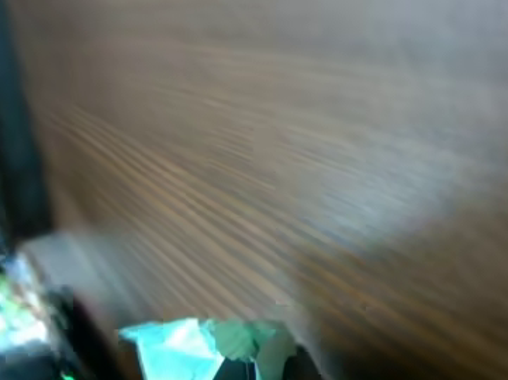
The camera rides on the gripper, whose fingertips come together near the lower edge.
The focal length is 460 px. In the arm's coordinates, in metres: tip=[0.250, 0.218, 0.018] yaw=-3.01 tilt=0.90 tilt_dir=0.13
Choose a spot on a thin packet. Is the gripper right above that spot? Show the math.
Thin packet: at (185, 361)
Going straight down, the gripper lands at: (371, 307)
Gap right in the picture ≈ -0.021 m
Gap up in the picture ≈ -0.009 m
Picture right, in the arm's axes = (cos(yaw), sin(yaw)) = (cos(-3.01), sin(-3.01)) = (-0.991, -0.131)
Picture up, in the arm's axes = (-sin(yaw), cos(yaw)) = (0.131, -0.991)
Move = gap right × picture right + gap up × picture up = -0.021 × (-0.991, -0.131) + (-0.009) × (0.131, -0.991) = (0.020, 0.012) m
Target = tip + move = (0.250, 0.218) + (0.020, 0.012) = (0.270, 0.230) m
Distance to move = √(0.020² + 0.012²) = 0.023 m
Lined up (within 0.02 m)? 0.023 ≥ 0.02, so no
